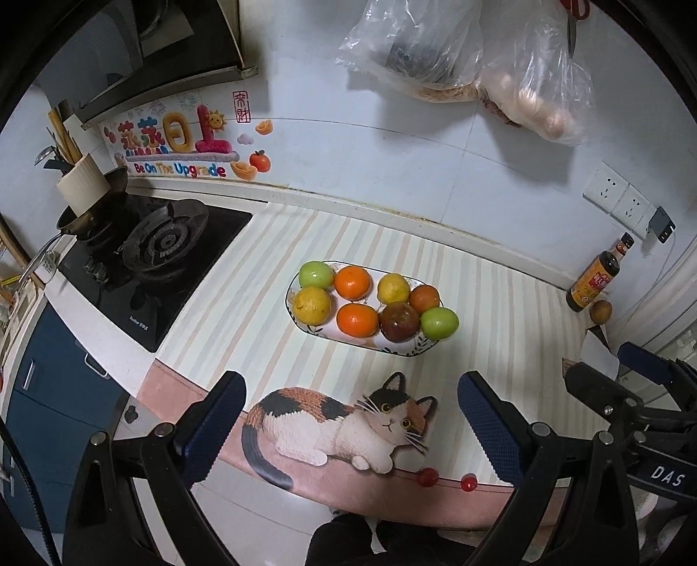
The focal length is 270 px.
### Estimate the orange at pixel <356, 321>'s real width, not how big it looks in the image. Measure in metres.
0.064 m.

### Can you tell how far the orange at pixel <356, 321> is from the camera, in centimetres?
39.9 cm.

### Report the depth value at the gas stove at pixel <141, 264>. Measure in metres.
0.475 m.

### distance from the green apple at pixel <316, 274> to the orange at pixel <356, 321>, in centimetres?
11.1 cm.

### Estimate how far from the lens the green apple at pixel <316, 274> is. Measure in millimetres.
445 mm.

